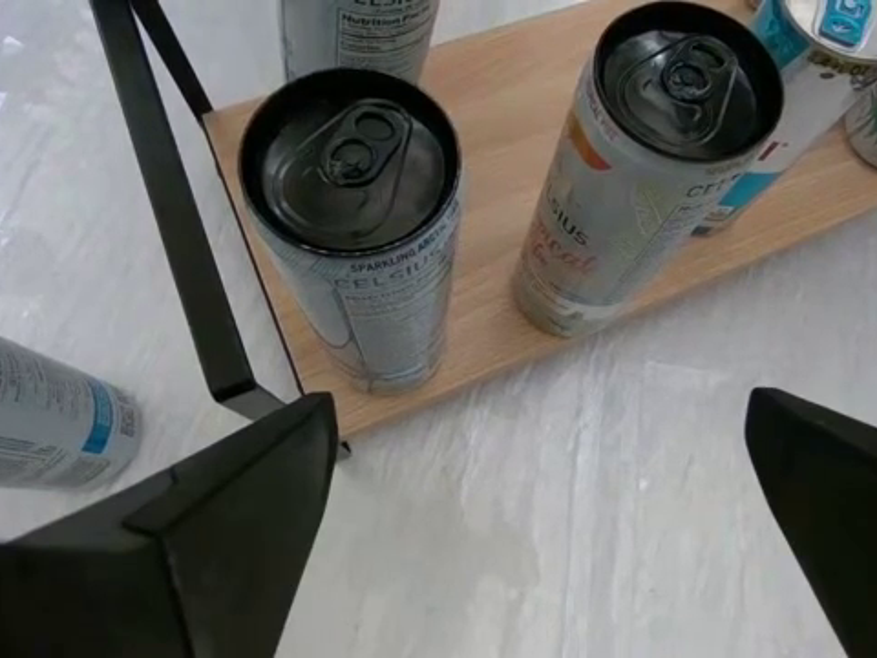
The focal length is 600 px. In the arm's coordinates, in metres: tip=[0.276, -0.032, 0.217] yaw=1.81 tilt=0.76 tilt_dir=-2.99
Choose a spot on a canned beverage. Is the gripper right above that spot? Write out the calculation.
Canned beverage: pixel (680, 90)
Where the gripper would land: (471, 528)
Gap right in the picture ≈ 0.045 m
Gap up in the picture ≈ 0.102 m
Picture right, in the arm's axes = (cos(yaw), sin(yaw)) = (cos(1.81), sin(1.81)) = (-0.237, 0.972)
Picture up, in the arm's axes = (-sin(yaw), cos(yaw)) = (-0.972, -0.237)
Move = gap right · picture right + gap up · picture up = 0.045 · (-0.237, 0.972) + 0.102 · (-0.972, -0.237) = (-0.110, 0.020) m
Target = tip + move = (0.276, -0.032) + (-0.110, 0.020) = (0.166, -0.012) m
Distance to move = √((-0.110)² + 0.020²) = 0.112 m
Lined up (within 0.02 m)? 0.112 ≥ 0.02, so no
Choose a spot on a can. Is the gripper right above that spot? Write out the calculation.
Can: pixel (15, 421)
Where the gripper would land: (471, 528)
Gap right in the picture ≈ -0.174 m
Gap up in the picture ≈ 0.026 m
Picture right, in the arm's axes = (cos(yaw), sin(yaw)) = (cos(1.81), sin(1.81)) = (-0.237, 0.972)
Picture up, in the arm's axes = (-sin(yaw), cos(yaw)) = (-0.972, -0.237)
Move = gap right · picture right + gap up · picture up = -0.174 · (-0.237, 0.972) + 0.026 · (-0.972, -0.237) = (0.016, -0.175) m
Target = tip + move = (0.276, -0.032) + (0.016, -0.175) = (0.292, -0.207) m
Distance to move = √(0.016² + (-0.175)²) = 0.176 m
Lined up (within 0.02 m)? 0.176 ≥ 0.02, so no
